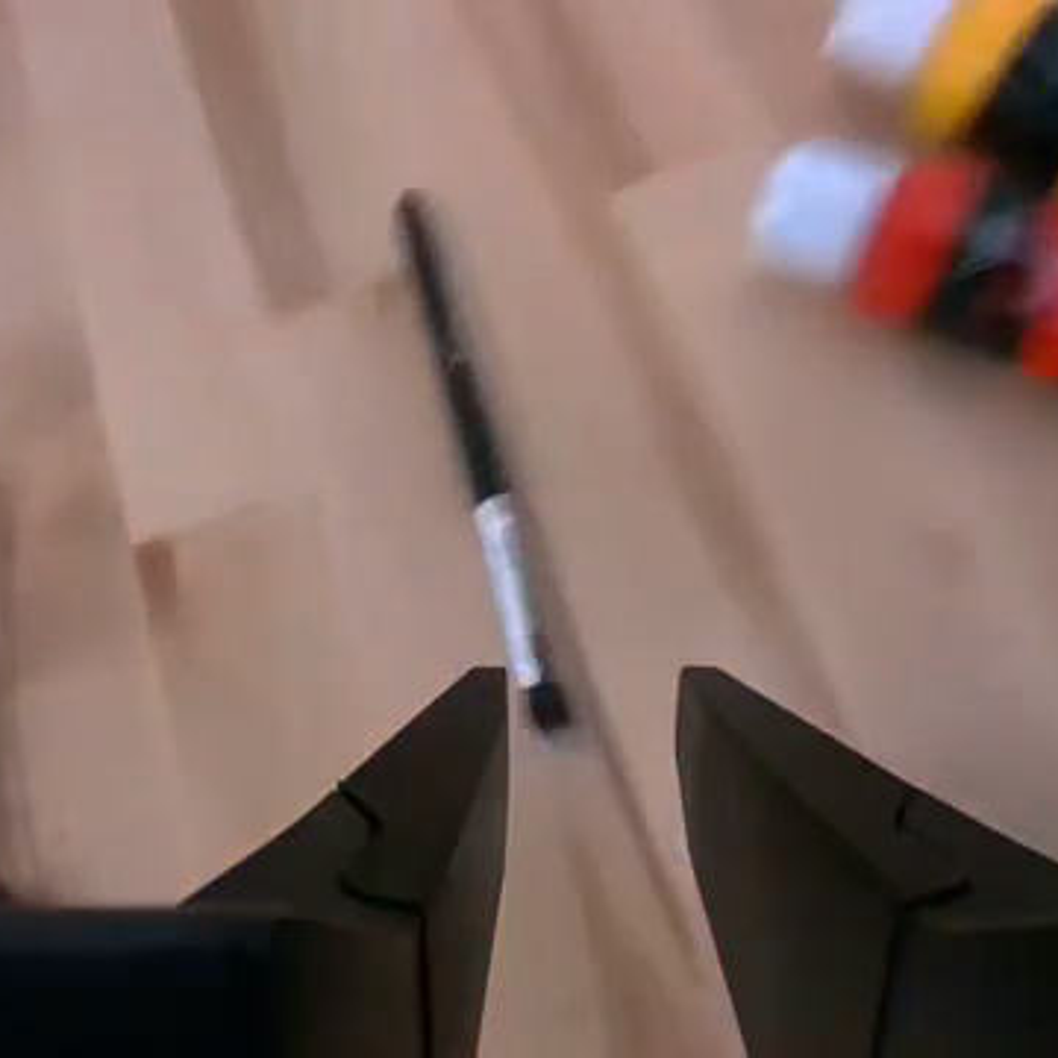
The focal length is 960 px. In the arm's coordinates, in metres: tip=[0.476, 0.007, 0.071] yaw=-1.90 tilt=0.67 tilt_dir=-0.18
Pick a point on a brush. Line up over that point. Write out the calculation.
Brush: at (480, 474)
Spot straight below the gripper: (620, 765)
Offset right in the picture ≈ -0.027 m
Offset up in the picture ≈ 0.061 m
Picture right, in the arm's axes = (cos(yaw), sin(yaw)) = (cos(-1.90), sin(-1.90)) = (-0.323, -0.946)
Picture up, in the arm's axes = (-sin(yaw), cos(yaw)) = (0.946, -0.323)
Move = offset right × picture right + offset up × picture up = -0.027 × (-0.323, -0.946) + 0.061 × (0.946, -0.323) = (0.066, 0.006) m
Target = tip + move = (0.476, 0.007) + (0.066, 0.006) = (0.542, 0.013) m
Length of the move = √(0.066² + 0.006²) = 0.066 m
Lined up already (within 0.02 m)? 0.066 ≥ 0.02, so no
